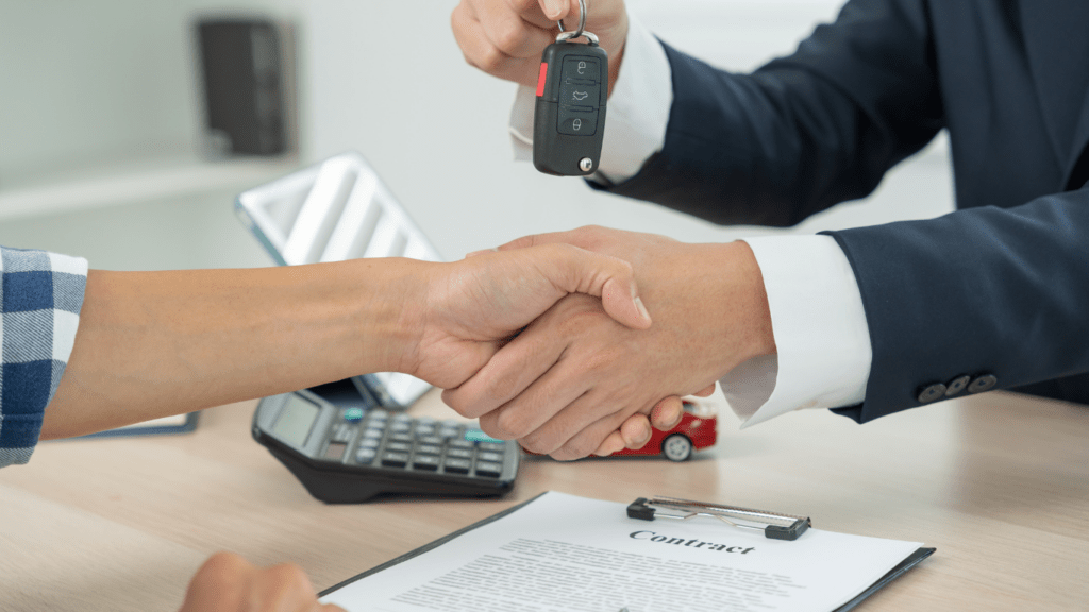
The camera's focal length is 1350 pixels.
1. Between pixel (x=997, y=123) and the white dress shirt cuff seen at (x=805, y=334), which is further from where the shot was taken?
Pixel (x=997, y=123).
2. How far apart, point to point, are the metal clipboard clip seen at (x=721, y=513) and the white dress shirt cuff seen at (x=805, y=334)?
134 millimetres.
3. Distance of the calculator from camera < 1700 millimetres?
Yes.
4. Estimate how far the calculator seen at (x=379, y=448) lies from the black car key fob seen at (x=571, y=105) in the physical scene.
236 millimetres.
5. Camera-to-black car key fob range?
817 millimetres.
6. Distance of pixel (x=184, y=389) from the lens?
746 millimetres.
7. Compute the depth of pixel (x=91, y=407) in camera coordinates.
720 millimetres.
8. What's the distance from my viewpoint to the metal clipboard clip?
731 millimetres.
